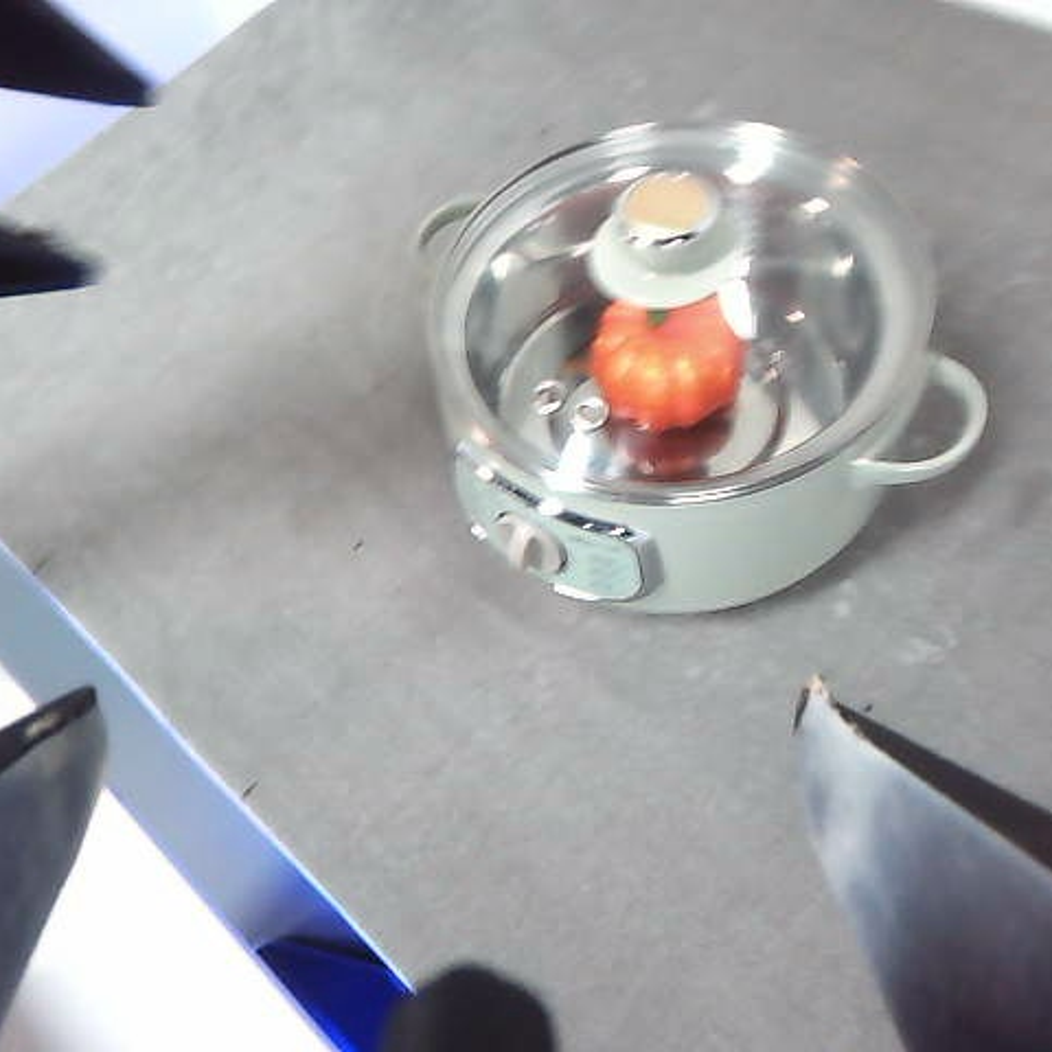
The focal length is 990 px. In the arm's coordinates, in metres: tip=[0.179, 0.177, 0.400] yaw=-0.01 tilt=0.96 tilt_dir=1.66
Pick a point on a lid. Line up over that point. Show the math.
Lid: at (820, 261)
Where the gripper would land: (560, 1043)
Offset right in the picture: about 0.154 m
Offset up in the picture: about 0.340 m
Picture right, in the arm's axes = (cos(yaw), sin(yaw)) = (cos(-0.01), sin(-0.01)) = (1.000, -0.010)
Picture up, in the arm's axes = (-sin(yaw), cos(yaw)) = (0.010, 1.000)
Move = offset right * picture right + offset up * picture up = 0.154 * (1.000, -0.010) + 0.340 * (0.010, 1.000) = (0.157, 0.338) m
Target = tip + move = (0.179, 0.177) + (0.157, 0.338) = (0.336, 0.515) m
Length of the move = sqrt(0.157^2 + 0.338^2) = 0.373 m
Lined up to begin with (within 0.02 m)? 0.373 >= 0.02, so no
